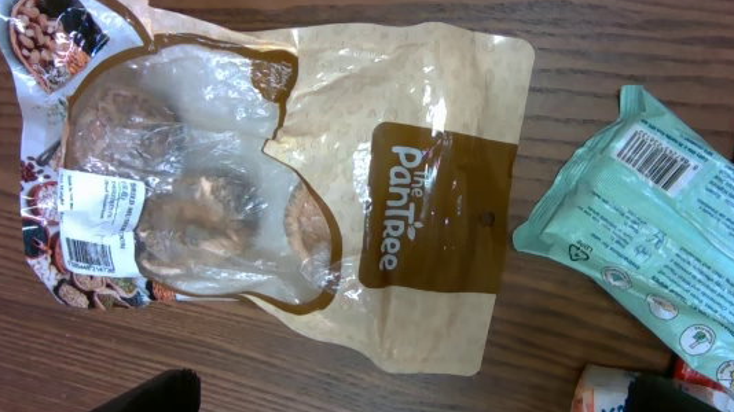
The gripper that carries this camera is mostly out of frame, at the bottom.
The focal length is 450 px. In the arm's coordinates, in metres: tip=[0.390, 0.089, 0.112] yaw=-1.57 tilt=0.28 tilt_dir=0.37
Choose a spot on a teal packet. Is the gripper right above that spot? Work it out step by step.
Teal packet: pixel (727, 267)
Where the gripper would land: (439, 272)
Error right in the picture ≈ 0.109 m
Error up in the picture ≈ 0.010 m
Picture right, in the arm's axes = (cos(yaw), sin(yaw)) = (cos(-1.57), sin(-1.57)) = (0.001, -1.000)
Picture up, in the arm's axes = (-sin(yaw), cos(yaw)) = (1.000, 0.001)
Move = error right · picture right + error up · picture up = 0.109 · (0.001, -1.000) + 0.010 · (1.000, 0.001) = (0.010, -0.109) m
Target = tip + move = (0.390, 0.089) + (0.010, -0.109) = (0.400, -0.020) m
Length of the move = √(0.010² + (-0.109)²) = 0.109 m
Lined up (within 0.02 m)? 0.109 ≥ 0.02, so no
